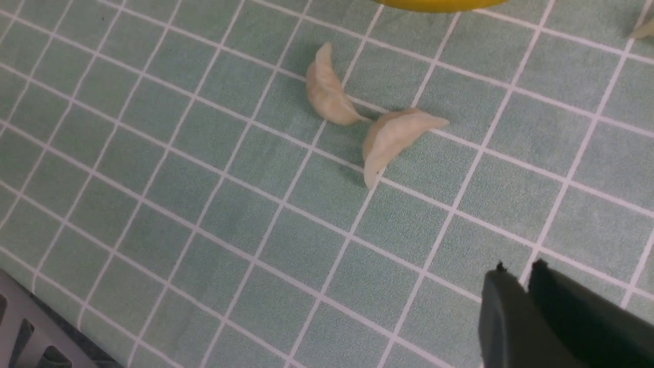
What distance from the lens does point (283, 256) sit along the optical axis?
0.29m

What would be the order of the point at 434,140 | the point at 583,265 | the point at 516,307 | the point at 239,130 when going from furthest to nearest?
1. the point at 239,130
2. the point at 434,140
3. the point at 583,265
4. the point at 516,307

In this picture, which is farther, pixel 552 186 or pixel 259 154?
pixel 259 154

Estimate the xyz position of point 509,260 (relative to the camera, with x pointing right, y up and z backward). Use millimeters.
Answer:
(95, -38, -256)

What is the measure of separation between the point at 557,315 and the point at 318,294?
199mm

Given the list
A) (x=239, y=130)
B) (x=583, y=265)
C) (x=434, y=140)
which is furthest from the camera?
(x=239, y=130)

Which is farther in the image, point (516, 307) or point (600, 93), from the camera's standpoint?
point (600, 93)

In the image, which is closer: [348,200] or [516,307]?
[516,307]

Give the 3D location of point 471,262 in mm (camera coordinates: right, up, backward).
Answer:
(76, -39, -260)

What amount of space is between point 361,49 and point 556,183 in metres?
0.14

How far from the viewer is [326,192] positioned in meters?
0.29

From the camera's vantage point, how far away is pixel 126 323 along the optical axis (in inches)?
12.16

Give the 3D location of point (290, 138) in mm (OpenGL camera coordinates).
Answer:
(-30, 35, -303)

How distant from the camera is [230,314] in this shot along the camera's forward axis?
29.1 centimetres

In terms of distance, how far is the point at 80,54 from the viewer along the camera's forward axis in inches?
14.32

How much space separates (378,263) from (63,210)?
0.23m

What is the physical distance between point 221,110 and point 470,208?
178mm

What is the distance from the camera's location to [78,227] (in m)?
0.33

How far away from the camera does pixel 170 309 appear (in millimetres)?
302

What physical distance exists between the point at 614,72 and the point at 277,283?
23.0cm

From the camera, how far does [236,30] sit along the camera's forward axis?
0.33 m

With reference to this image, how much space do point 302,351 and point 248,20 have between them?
227 mm

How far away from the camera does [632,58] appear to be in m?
0.26
